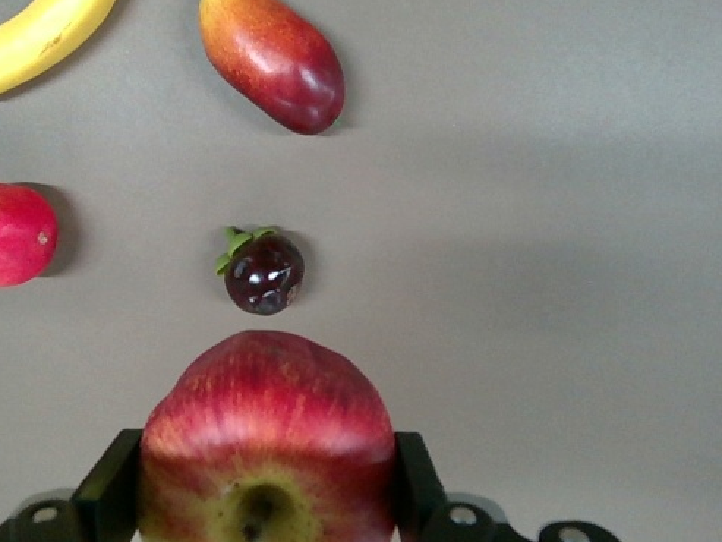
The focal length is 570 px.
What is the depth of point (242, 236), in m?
0.42
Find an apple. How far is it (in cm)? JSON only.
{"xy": [268, 443], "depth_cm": 12.7}
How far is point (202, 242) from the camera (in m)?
0.45
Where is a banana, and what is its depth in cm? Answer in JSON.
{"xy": [60, 18], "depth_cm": 37.8}
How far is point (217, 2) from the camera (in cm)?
36.3
